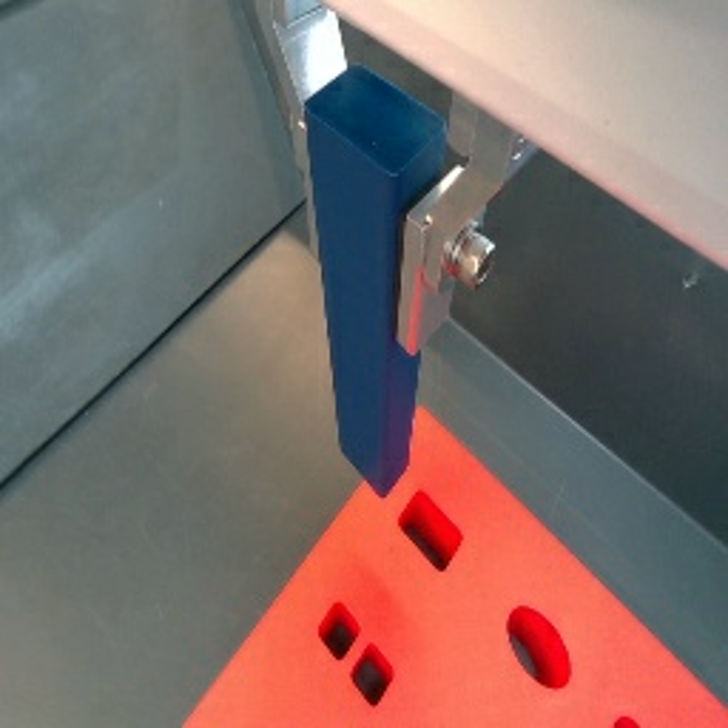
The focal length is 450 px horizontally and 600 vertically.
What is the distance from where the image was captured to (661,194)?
63 mm

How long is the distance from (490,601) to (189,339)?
0.935ft

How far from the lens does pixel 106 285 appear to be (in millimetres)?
361

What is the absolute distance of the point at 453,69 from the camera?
0.079 m

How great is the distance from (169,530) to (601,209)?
343mm

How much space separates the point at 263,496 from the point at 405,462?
15.0 centimetres

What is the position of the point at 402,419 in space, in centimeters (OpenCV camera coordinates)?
(2.0, 1.8, 18.8)

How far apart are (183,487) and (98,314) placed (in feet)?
0.428

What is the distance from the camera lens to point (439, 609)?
25.2 centimetres

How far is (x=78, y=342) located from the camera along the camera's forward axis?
0.349 meters

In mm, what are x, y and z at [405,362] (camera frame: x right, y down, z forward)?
(18, 0, 164)

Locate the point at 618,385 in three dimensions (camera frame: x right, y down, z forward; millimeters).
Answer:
(198, 12, 332)

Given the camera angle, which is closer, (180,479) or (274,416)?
(180,479)

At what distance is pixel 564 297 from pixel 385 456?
0.687 ft

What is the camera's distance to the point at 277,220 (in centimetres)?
44.5

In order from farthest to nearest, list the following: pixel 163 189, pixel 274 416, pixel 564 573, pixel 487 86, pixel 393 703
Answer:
pixel 163 189 > pixel 274 416 > pixel 564 573 > pixel 393 703 > pixel 487 86

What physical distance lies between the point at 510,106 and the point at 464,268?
0.128ft

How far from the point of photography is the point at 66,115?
13.64 inches

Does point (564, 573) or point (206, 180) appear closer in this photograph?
point (564, 573)

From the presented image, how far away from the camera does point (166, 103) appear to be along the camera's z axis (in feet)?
1.267

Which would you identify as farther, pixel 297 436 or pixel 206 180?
pixel 206 180

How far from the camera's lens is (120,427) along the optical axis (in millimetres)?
349

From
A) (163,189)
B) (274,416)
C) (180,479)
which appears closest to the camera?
(180,479)
